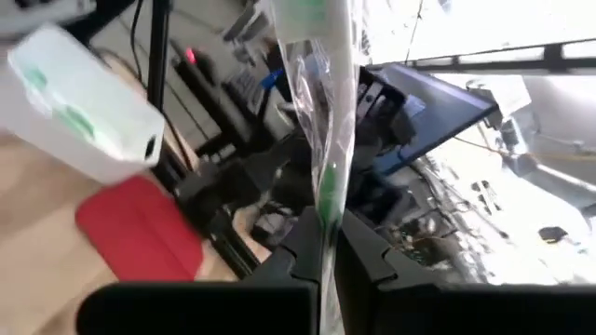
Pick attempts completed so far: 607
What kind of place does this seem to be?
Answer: It looks like a cluttered indoor workspace with equipment and cables around a tabletop.
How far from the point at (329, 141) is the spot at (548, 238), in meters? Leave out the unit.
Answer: 4.76
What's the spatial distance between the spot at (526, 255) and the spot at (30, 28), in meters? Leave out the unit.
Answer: 5.05
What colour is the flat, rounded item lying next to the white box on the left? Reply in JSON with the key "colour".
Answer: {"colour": "red"}
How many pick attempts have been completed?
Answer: So far, 607 pick attempts have been completed.
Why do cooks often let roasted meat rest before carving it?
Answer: Resting helps the meat hold on to more of its juices when it is cut.
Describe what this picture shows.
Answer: A tilted, blurry view shows a long item in clear wrapping held up at the dark gripper, with a table and assorted equipment behind it.
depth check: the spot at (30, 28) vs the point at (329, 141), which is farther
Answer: spot at (30, 28)
